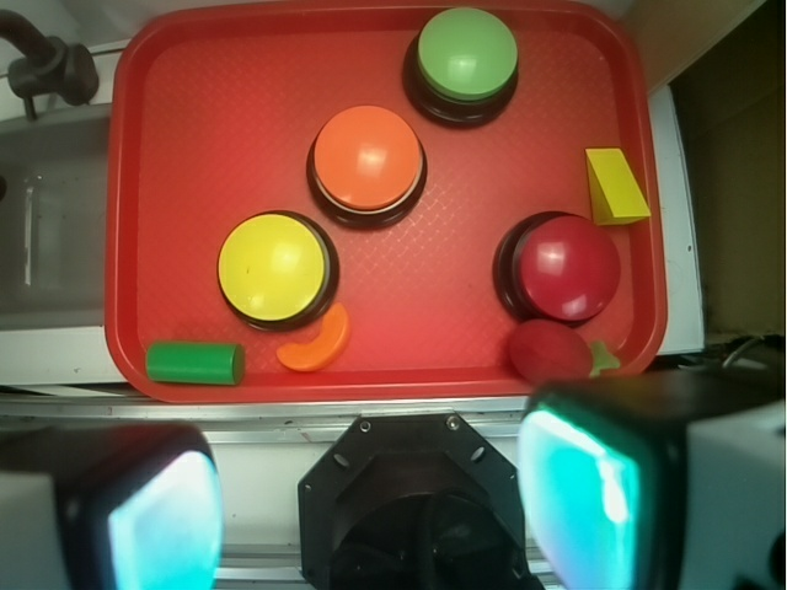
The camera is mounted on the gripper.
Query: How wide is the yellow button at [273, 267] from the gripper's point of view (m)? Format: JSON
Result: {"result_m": 0.067}
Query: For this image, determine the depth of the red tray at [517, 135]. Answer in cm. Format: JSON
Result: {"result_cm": 30.1}
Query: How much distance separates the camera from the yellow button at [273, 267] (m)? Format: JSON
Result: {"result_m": 0.252}
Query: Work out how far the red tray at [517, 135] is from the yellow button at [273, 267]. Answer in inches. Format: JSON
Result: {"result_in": 8.1}
